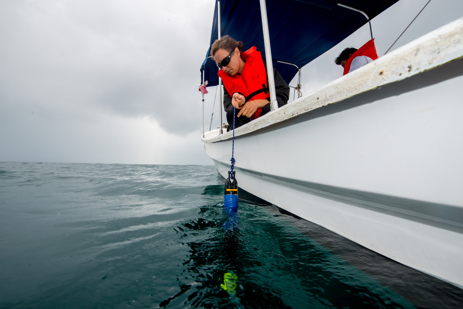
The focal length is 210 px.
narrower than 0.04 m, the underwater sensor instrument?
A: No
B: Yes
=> A
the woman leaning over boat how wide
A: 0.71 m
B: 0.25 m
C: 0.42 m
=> C
